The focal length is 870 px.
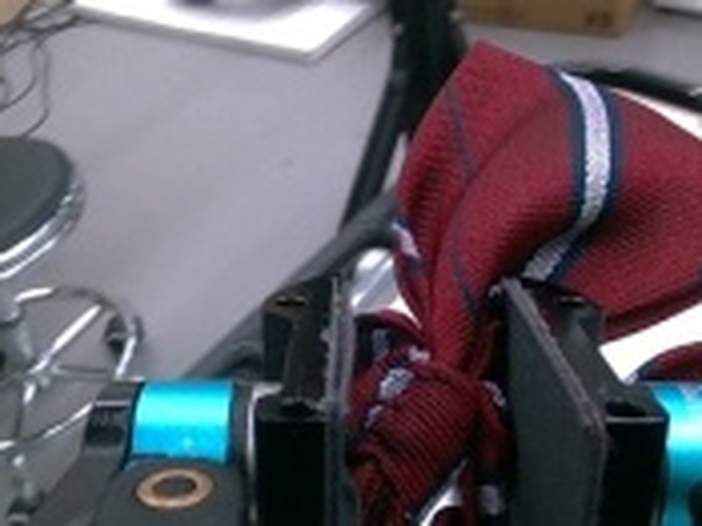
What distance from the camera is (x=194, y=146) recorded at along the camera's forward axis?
1.911m

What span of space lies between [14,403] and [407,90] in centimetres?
78.1

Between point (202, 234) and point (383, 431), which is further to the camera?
point (202, 234)

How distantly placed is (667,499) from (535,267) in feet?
0.159

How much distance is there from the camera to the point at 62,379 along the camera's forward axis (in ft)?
4.220

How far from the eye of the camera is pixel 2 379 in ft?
4.279

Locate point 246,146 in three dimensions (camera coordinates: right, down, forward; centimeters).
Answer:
(-22.4, -24.7, 188.1)

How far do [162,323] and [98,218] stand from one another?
1.232 feet

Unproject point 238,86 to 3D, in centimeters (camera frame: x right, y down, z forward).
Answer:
(-26.8, -41.7, 209.7)

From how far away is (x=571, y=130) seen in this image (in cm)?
12.0

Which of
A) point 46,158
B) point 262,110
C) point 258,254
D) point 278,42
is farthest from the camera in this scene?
point 278,42

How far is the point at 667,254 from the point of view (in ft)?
0.396

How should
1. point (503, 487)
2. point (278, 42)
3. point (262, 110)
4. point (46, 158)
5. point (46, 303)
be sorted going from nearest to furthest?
point (503, 487)
point (46, 158)
point (46, 303)
point (262, 110)
point (278, 42)

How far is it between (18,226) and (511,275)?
95.0cm

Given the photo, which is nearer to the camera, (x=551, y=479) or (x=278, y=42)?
(x=551, y=479)

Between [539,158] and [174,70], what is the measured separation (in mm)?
2192

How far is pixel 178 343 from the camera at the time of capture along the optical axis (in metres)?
1.439

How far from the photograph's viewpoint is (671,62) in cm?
191.3

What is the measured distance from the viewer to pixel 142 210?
174.9 cm

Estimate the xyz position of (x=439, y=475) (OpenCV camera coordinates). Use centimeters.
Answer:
(1.0, 2.5, 10.3)

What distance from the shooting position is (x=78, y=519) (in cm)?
7.2

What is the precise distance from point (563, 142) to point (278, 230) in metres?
1.522

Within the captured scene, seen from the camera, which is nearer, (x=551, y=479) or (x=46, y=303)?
(x=551, y=479)
